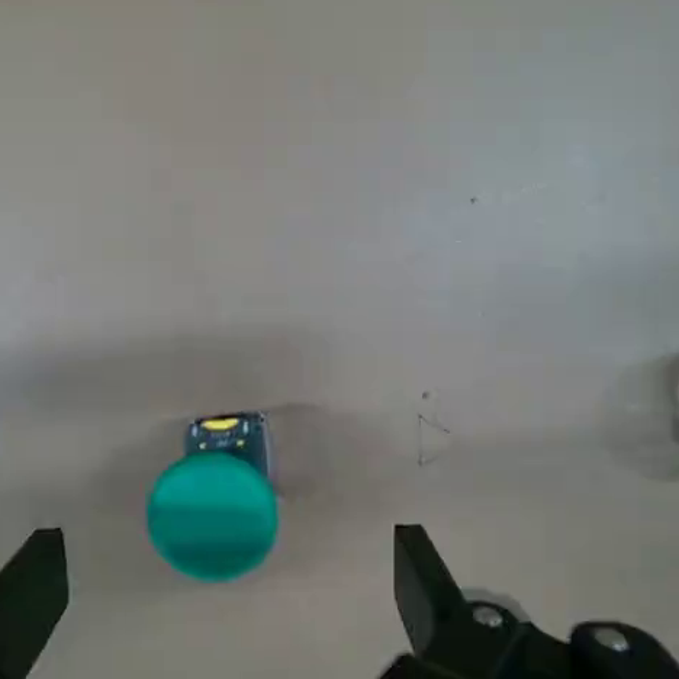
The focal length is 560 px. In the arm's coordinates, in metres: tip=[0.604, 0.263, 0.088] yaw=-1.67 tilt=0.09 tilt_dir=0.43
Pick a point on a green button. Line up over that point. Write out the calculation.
Green button: at (212, 514)
Spot straight below the gripper: (238, 518)
Gap right in the image ≈ -0.008 m
Gap up in the image ≈ 0.001 m
Image right, in the arm's axes = (cos(yaw), sin(yaw)) = (cos(-1.67), sin(-1.67)) = (-0.099, -0.995)
Image up, in the arm's axes = (-sin(yaw), cos(yaw)) = (0.995, -0.099)
Move = gap right * image right + gap up * image up = -0.008 * (-0.099, -0.995) + 0.001 * (0.995, -0.099) = (0.002, 0.008) m
Target = tip + move = (0.604, 0.263) + (0.002, 0.008) = (0.606, 0.271) m
Length of the move = sqrt(0.002^2 + 0.008^2) = 0.008 m
Already lined up (within 0.02 m)? 0.008 < 0.02, so yes
